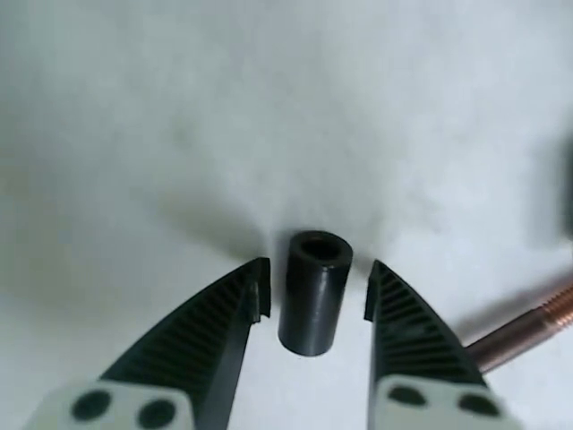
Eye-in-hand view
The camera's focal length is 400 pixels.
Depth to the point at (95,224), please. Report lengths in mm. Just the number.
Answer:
121
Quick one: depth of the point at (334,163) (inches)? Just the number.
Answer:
4.3
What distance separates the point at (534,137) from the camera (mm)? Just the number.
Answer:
103
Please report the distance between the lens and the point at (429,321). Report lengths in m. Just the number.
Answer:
0.096
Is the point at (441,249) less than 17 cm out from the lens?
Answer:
yes
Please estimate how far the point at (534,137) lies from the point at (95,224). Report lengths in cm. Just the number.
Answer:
12.5
